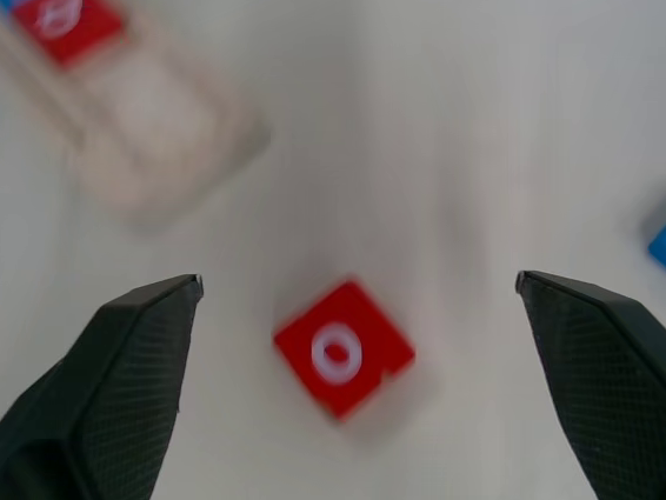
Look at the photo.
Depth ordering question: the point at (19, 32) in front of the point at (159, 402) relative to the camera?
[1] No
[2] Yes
1
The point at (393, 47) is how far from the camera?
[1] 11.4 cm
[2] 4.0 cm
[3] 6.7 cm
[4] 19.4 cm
4
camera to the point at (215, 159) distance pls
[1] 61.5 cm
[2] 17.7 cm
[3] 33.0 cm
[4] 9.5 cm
2
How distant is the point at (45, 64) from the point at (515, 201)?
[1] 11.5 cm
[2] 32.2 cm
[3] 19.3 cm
3
